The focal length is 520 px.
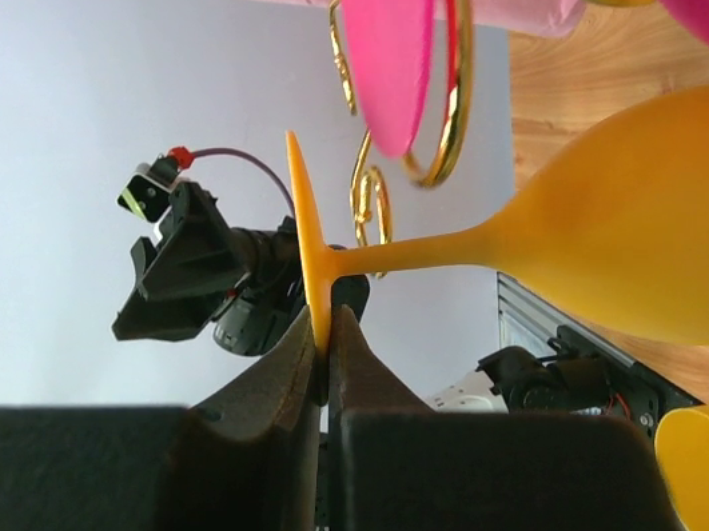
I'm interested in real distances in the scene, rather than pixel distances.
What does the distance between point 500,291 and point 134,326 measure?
703mm

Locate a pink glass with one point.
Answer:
(389, 28)

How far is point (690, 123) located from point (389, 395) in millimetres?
106

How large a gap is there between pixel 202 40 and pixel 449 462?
2.691 feet

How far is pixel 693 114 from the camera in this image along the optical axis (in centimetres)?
13.0

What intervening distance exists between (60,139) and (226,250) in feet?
1.644

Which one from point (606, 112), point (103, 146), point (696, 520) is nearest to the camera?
point (696, 520)

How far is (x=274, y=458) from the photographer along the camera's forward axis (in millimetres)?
51

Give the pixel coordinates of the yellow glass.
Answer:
(622, 255)

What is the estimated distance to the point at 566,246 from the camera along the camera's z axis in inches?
5.25

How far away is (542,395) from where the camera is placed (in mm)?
593

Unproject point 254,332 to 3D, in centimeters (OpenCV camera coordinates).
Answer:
(-9.8, 6.5, 50.8)

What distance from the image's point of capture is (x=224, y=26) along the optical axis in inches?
29.25

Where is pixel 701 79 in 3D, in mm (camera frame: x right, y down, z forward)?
(296, -159, 435)

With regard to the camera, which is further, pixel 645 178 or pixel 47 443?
pixel 645 178

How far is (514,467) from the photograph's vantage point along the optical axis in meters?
0.032

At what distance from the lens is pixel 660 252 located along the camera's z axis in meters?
0.125

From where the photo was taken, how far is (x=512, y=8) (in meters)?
0.321

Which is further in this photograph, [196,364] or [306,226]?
[196,364]
